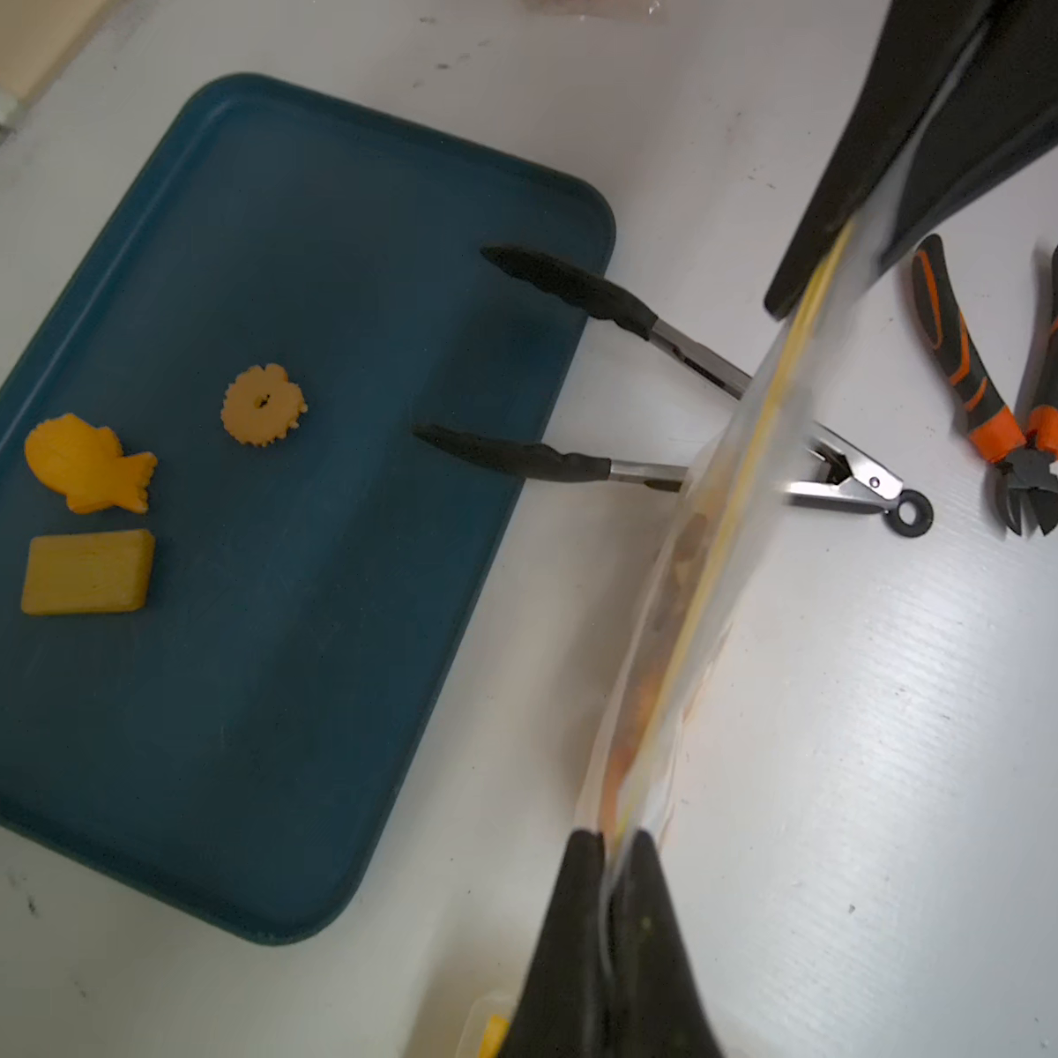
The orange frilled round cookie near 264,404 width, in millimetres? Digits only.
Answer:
39
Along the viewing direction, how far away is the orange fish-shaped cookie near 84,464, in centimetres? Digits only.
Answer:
28.7
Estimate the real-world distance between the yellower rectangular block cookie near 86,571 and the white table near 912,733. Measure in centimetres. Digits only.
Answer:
39.6
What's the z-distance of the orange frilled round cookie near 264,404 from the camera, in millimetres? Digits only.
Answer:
309
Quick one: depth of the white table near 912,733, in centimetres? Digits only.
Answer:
27.5
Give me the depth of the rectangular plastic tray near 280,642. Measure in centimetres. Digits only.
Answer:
28.1
